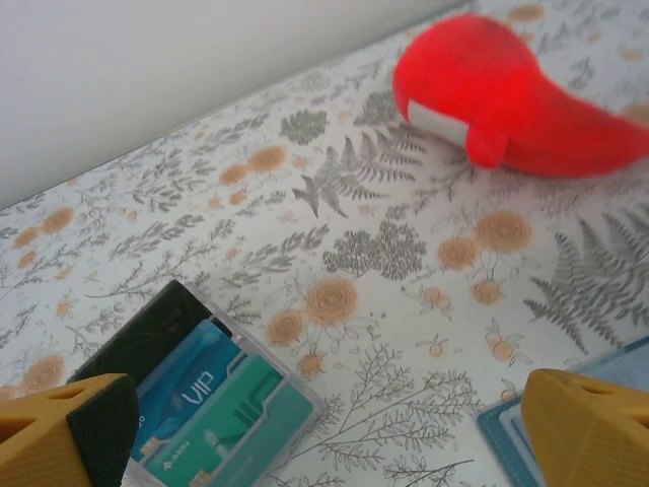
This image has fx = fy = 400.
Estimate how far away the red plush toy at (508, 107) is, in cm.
31.8
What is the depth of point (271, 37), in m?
0.533
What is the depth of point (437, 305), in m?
0.294
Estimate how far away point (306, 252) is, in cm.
35.2
